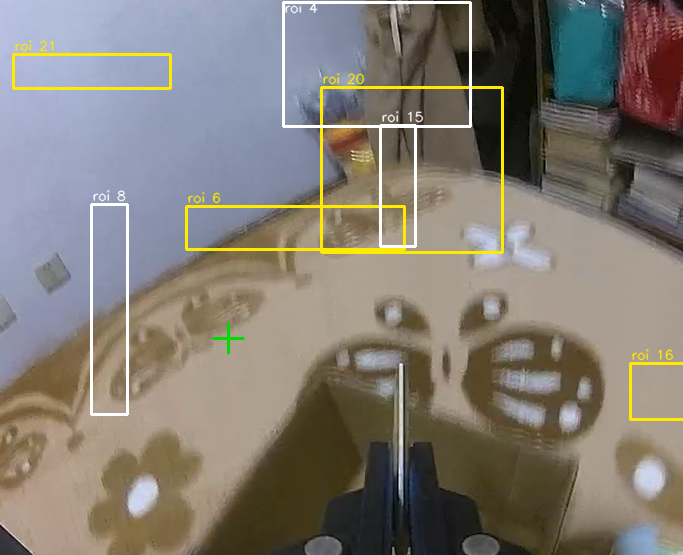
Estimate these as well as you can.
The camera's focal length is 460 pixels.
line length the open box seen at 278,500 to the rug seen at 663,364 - 311 millimeters
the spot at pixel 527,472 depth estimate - 195 millimeters
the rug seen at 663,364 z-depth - 307 millimeters
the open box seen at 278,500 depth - 228 millimeters
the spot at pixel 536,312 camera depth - 382 millimeters
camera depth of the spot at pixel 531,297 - 399 millimeters
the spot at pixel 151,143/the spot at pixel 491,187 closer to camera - The spot at pixel 491,187
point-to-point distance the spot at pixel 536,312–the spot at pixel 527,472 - 214 millimeters
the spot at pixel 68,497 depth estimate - 333 millimeters
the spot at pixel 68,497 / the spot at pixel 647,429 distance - 484 millimeters
